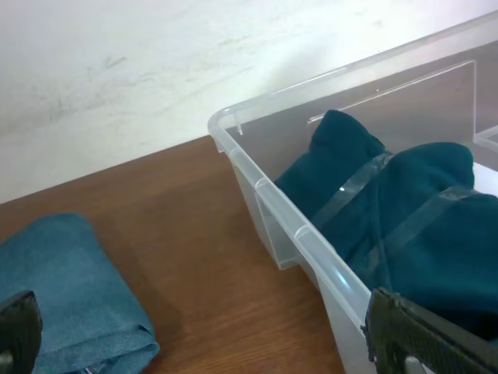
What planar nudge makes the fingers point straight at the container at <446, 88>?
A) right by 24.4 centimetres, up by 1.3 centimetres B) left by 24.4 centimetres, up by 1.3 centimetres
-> A) right by 24.4 centimetres, up by 1.3 centimetres
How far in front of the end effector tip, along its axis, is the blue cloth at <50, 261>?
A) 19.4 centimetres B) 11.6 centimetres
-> A) 19.4 centimetres
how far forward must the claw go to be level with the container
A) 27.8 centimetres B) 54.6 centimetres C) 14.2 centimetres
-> A) 27.8 centimetres
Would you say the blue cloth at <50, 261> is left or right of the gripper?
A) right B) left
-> B) left
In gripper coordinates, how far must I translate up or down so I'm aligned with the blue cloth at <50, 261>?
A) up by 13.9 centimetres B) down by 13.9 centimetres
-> B) down by 13.9 centimetres
